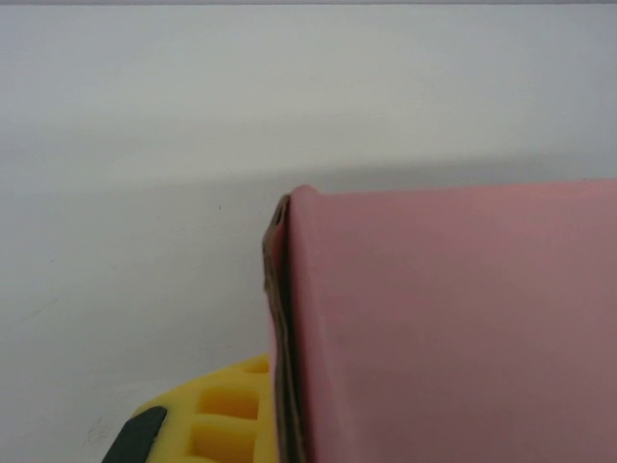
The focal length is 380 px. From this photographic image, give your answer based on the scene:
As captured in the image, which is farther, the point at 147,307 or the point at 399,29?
the point at 399,29

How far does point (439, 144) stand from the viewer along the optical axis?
12.85 inches

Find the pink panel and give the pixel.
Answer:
(443, 329)

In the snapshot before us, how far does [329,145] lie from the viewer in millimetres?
311

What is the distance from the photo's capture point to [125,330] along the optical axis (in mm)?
216

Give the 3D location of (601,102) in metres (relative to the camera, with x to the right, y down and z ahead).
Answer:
(0.304, -0.132, 0.385)

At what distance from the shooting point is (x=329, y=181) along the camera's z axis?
0.29 m

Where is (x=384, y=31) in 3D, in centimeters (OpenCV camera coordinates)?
(8.6, -21.7, 40.8)

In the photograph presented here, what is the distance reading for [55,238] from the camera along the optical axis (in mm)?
241

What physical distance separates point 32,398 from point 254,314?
12.1 cm

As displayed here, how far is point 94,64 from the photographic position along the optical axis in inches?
13.04

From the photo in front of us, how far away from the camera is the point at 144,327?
0.22m

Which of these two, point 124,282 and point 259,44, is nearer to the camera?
point 124,282

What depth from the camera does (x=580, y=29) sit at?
0.46 m

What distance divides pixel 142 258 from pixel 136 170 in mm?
74

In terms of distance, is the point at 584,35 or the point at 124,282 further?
the point at 584,35

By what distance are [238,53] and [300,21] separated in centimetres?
8.8

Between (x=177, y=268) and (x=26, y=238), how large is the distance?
0.10 metres
